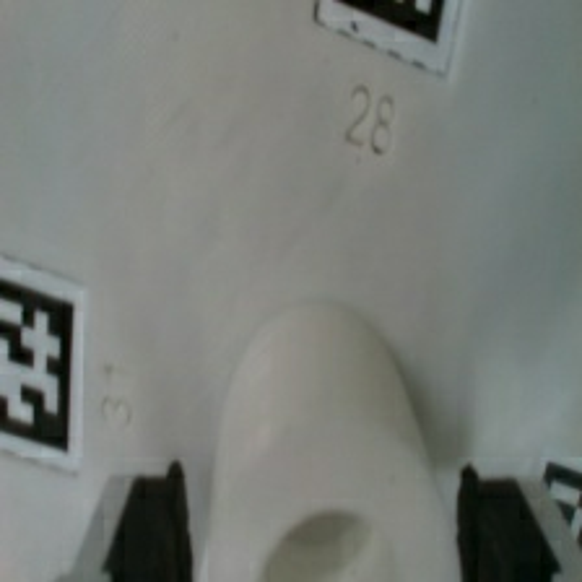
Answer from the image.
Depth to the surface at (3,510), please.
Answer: 94 mm.
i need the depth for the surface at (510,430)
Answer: 95 mm.
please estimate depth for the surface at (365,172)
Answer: 83 mm.
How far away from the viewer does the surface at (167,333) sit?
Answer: 88 mm.
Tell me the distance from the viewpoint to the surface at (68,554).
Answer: 97 mm.
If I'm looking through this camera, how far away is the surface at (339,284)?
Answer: 87 mm.
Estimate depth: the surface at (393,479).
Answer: 64 mm.
